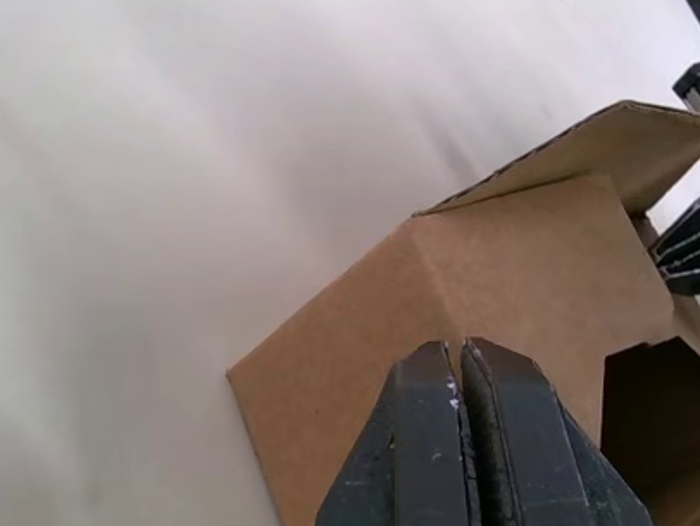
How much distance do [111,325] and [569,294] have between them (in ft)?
0.291

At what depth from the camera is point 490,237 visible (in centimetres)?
12.0

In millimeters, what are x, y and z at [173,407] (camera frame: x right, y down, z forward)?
(-35, 29, 135)

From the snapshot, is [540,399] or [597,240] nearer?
[540,399]

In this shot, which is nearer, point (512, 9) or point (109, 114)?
point (109, 114)

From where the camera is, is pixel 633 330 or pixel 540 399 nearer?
pixel 540 399

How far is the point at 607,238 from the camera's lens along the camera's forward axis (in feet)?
0.462

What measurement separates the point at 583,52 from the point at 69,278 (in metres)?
0.347

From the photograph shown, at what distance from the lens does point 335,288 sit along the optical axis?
119 millimetres

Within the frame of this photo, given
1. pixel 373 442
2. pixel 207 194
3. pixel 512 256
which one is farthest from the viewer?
pixel 207 194

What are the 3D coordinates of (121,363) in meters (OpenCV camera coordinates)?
(-0.044, 0.019, 0.133)

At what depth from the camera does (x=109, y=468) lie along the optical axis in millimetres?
121

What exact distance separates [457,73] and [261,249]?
151mm

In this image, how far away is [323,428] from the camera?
0.120 m

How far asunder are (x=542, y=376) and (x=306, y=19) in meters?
0.185

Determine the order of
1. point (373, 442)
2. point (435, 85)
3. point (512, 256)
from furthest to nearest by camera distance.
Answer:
point (435, 85), point (512, 256), point (373, 442)

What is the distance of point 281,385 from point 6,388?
0.156 feet

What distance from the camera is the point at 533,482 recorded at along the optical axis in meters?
0.062

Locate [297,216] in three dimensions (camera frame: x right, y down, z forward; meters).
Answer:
(-0.014, -0.012, 0.185)

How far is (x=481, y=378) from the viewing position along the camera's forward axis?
0.259 ft

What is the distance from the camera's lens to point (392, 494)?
0.064m

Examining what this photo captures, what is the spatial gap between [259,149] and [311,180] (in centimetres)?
1.7

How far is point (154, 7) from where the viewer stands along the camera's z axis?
189 mm
